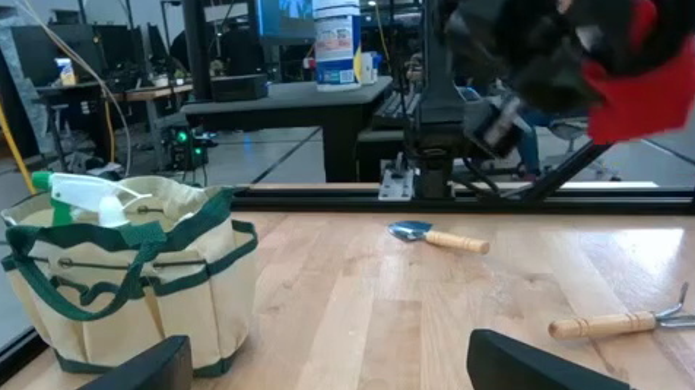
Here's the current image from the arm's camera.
Of left or right, which half of the picture lacks the bag at <121, 288>?
1) right
2) left
1
Starting from the middle of the photo, should the arm slide right or left to touch the round wooden handle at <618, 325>?
1) right
2) left
1
Would you disagree or agree that, from the camera's view, the round wooden handle is not on the gripper's left?
1) agree
2) disagree
1
